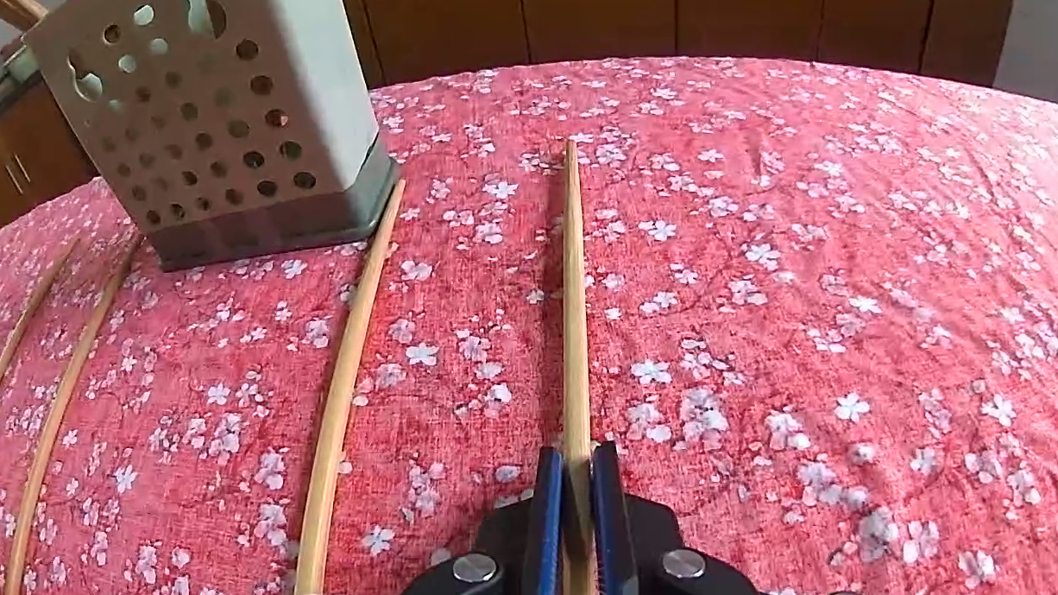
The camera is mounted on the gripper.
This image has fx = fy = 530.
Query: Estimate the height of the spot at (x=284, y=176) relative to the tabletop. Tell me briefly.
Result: Its height is 0.034 meters.
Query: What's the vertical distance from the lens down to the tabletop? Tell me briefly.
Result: It's 0.121 meters up.
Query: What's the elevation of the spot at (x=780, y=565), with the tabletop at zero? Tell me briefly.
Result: It's 0.000 meters up.
